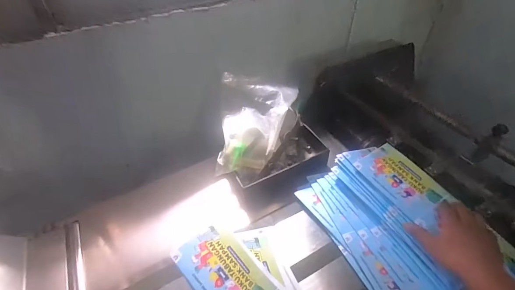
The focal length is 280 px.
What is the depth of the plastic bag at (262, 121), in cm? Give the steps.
Edge pixels: (246, 77), (246, 184)
Actual span ≈ 25.5 cm
Span in pixels = 184 − 77 = 107 px
Distance = focal length × actual span / span in pixels = 280 × 25.5 / 107 = 66.7 cm
